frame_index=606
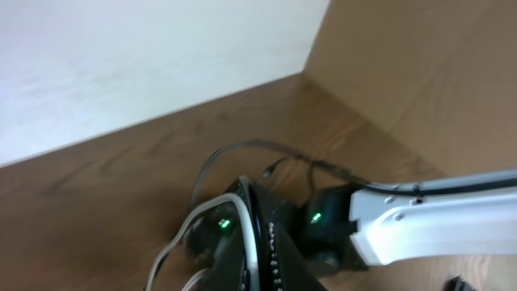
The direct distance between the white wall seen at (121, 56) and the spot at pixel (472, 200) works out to 591 millimeters.
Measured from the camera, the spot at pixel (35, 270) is 398 millimeters away.
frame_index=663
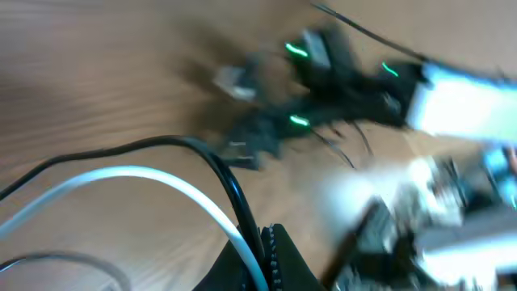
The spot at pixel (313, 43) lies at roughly 306 millimeters from the camera.
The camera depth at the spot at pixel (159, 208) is 354 millimeters.
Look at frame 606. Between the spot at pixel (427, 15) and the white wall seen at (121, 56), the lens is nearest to the white wall seen at (121, 56).
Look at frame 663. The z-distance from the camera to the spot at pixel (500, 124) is 254 millimeters.
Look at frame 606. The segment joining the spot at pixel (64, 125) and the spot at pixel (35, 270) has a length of 270 millimeters.
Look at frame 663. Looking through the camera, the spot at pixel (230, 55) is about 528 millimeters away.
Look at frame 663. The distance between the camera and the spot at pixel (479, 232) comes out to 339 millimeters.
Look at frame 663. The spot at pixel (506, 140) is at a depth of 255 millimeters.
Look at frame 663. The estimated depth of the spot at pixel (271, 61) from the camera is 602 millimeters.
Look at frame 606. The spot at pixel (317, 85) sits 1036 millimeters from the camera.
